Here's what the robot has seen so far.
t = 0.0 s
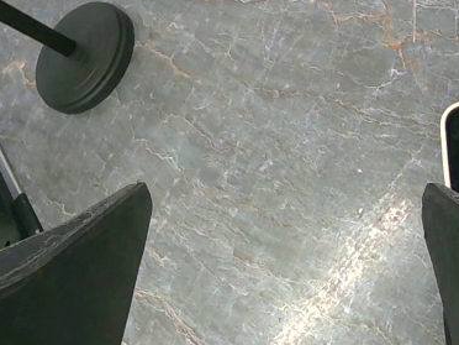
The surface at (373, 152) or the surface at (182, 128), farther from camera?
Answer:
The surface at (182, 128).
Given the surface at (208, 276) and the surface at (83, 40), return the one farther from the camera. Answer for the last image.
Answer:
The surface at (83, 40).
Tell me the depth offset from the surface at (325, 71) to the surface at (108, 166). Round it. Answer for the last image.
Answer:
Approx. 0.09 metres.
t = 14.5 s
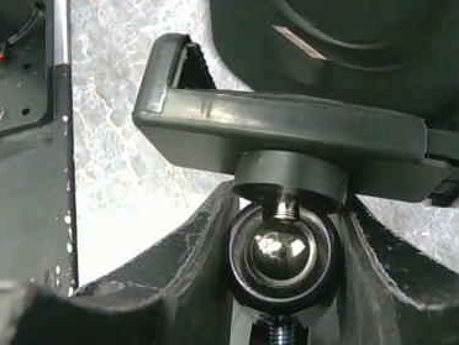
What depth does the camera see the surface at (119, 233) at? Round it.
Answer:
Approx. 0.32 metres.
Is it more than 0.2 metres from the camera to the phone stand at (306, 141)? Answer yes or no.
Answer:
No.
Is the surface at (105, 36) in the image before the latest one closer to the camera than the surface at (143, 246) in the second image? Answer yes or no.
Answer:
No.
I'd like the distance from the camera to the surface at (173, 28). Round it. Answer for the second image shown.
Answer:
Approx. 0.37 metres.
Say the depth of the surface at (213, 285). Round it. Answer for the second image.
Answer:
Approx. 0.08 metres.
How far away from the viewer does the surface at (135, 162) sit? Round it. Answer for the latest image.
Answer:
Approx. 0.33 metres.
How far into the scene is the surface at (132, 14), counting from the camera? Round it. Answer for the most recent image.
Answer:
Approx. 0.38 metres.
